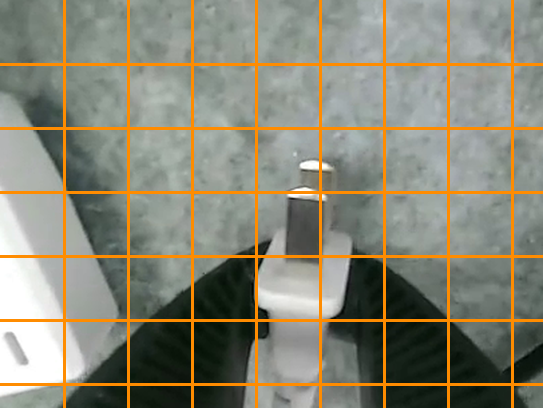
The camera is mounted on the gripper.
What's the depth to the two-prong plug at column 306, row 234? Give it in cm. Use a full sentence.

The camera sees the two-prong plug at column 306, row 234 at a depth of 10.6 cm.

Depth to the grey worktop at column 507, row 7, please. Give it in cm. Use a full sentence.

The picture puts the grey worktop at column 507, row 7 at a depth of 9.5 cm.

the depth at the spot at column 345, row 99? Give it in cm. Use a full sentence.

The spot at column 345, row 99 has a depth from the camera of 10.5 cm.

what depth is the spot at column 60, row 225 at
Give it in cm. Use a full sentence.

The camera is separated from the spot at column 60, row 225 by 11.1 cm.

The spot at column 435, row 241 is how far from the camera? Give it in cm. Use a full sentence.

The z-distance from the camera to the spot at column 435, row 241 is 11.7 cm.

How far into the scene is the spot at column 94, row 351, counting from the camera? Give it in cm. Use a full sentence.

The estimated depth of the spot at column 94, row 351 from the camera is 11.4 cm.

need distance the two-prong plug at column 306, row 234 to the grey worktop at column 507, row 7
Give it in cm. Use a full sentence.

Between the two-prong plug at column 306, row 234 and the grey worktop at column 507, row 7, the distance is 5.1 cm.

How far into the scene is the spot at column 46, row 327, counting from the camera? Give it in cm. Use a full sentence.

The camera is separated from the spot at column 46, row 327 by 10.6 cm.

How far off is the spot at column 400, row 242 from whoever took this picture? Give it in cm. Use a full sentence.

The z-distance from the camera to the spot at column 400, row 242 is 11.7 cm.

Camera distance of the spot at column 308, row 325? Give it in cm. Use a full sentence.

The estimated depth of the spot at column 308, row 325 from the camera is 11.0 cm.

